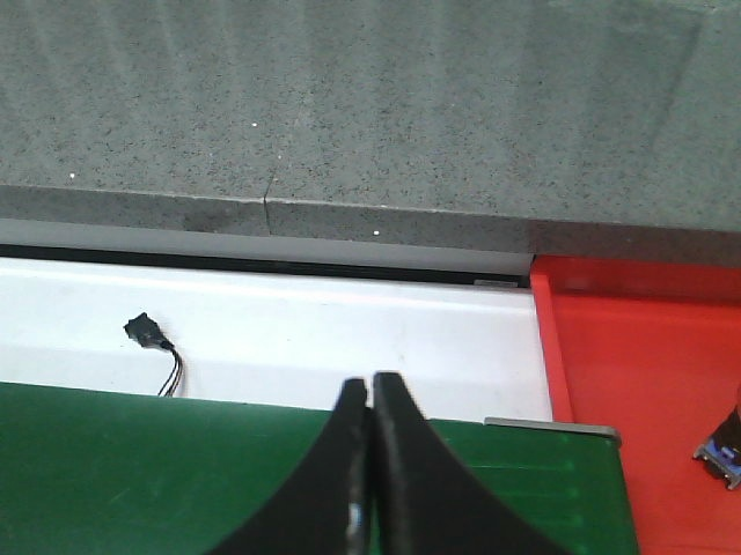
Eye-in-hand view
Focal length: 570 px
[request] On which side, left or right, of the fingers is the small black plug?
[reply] The small black plug? left.
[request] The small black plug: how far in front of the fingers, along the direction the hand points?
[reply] Around 327mm forward.
